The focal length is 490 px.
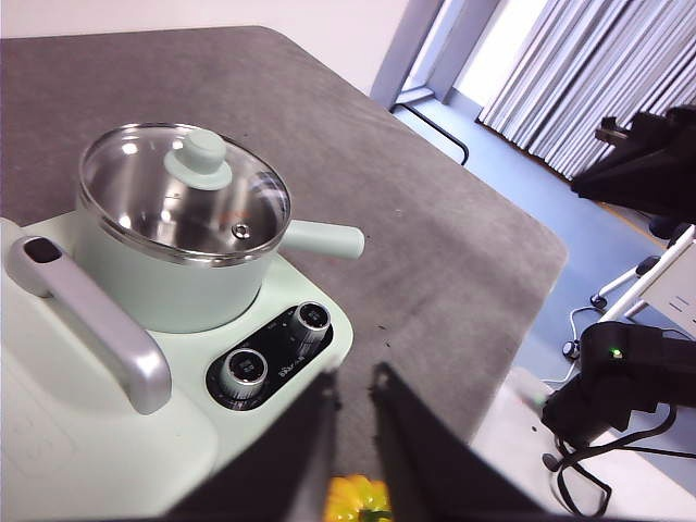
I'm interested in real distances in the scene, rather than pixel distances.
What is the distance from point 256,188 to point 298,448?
352mm

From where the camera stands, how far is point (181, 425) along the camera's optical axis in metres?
0.312

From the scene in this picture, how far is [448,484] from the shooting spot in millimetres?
72

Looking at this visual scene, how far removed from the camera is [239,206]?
390 mm

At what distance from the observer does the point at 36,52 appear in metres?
0.673

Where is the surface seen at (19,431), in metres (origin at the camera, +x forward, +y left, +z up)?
(0.273, 0.186, -0.094)

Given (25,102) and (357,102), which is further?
(357,102)

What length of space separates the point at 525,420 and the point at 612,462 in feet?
0.399

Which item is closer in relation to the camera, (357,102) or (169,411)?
(169,411)

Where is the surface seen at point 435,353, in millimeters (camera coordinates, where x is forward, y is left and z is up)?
(574, -92, -108)

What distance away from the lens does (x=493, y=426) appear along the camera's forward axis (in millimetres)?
539

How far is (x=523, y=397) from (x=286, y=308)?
0.318m

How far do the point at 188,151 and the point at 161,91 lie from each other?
0.431m

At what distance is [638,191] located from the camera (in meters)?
0.350

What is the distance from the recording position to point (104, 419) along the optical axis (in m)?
0.296

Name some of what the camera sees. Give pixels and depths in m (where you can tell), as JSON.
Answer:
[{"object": "steamer", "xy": [174, 262], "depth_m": 0.337}, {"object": "pumpkin", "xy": [360, 500]}]

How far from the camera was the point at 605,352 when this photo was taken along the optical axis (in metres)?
0.512

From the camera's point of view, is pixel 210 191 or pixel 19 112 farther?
pixel 19 112
